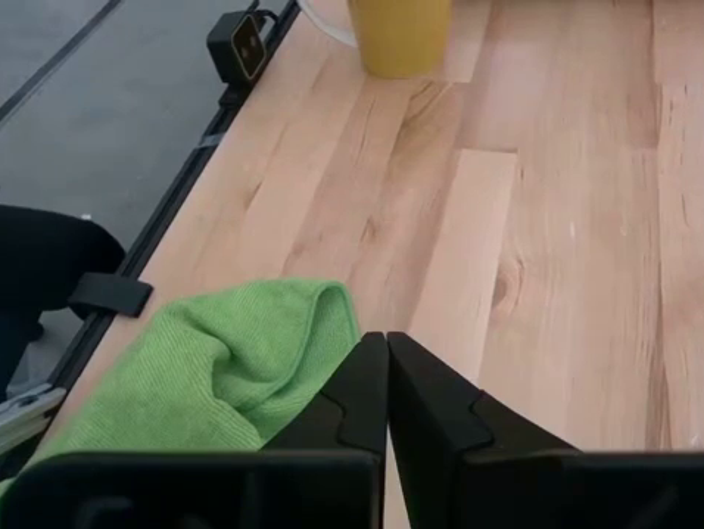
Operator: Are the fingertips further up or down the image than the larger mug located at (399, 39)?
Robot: The fingertips are further down in the image.
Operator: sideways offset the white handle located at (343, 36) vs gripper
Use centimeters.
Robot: About 1.2 cm left.
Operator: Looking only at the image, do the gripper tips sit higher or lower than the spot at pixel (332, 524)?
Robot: In the image, the gripper tips appear higher than the spot at pixel (332, 524).
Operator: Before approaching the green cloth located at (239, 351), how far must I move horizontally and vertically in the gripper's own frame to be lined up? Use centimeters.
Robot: You'd move 7.0 cm left and 8.2 cm down.
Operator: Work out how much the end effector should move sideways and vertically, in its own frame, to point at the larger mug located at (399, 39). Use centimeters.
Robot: Move the gripper 3.4 cm right and 9.5 cm up.
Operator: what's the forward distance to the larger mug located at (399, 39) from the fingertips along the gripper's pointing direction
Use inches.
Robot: 13.2 in more.
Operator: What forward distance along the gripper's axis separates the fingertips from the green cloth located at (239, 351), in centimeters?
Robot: 14.0 cm or so.
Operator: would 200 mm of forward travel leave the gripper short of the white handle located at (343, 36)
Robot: Yes.
